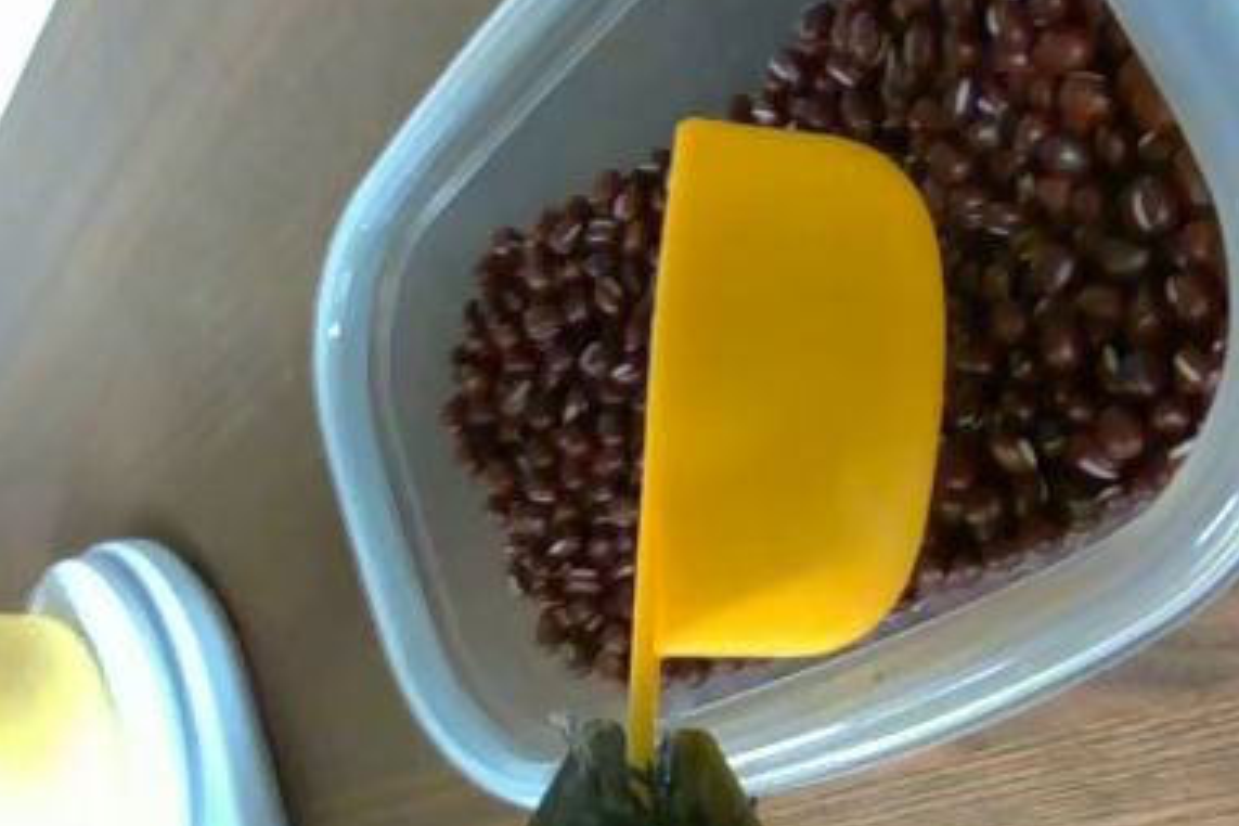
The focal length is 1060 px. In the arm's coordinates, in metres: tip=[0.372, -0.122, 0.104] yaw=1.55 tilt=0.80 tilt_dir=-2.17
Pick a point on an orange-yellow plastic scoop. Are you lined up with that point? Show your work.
Orange-yellow plastic scoop: at (795, 365)
Going straight down, the gripper lands at: (902, 672)
Error right in the picture ≈ 0.005 m (as if seen from straight overhead; perspective puts the point's pixel left of the landing spot)
Error up in the picture ≈ 0.037 m
Picture right, in the arm's axes = (cos(yaw), sin(yaw)) = (cos(1.55), sin(1.55)) = (0.021, 1.000)
Picture up, in the arm's axes = (-sin(yaw), cos(yaw)) = (-1.000, 0.021)
Move = error right × picture right + error up × picture up = 0.005 × (0.021, 1.000) + 0.037 × (-1.000, 0.021) = (-0.037, 0.006) m
Goal = tip + move = (0.372, -0.122) + (-0.037, 0.006) = (0.335, -0.116) m
Distance to move = √((-0.037)² + 0.006²) = 0.037 m
Lined up (within 0.02 m)? 0.037 ≥ 0.02, so no
